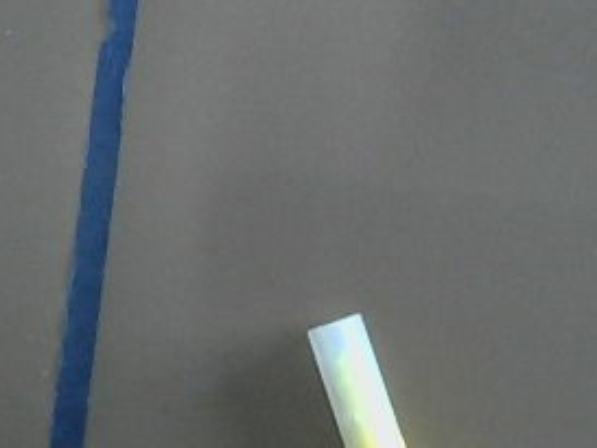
Question: What distance is there between the surface at column 578, row 127 and the surface at column 123, row 99? No need to be exact. Don't use digits.
Answer: Thirteen centimetres.

Question: How far away from the viewer does the surface at column 429, row 121 sit? No need to be exact. Don't use digits.
Answer: Twenty-nine centimetres.

Question: From the camera, how far is the surface at column 578, row 127? No need to be exact. Don't use digits.
Answer: Twenty-eight centimetres.

Question: In the actual world, the surface at column 156, row 119 is how far from the surface at column 186, row 116? No need to be exact. Don't use digits.
Answer: One centimetre.

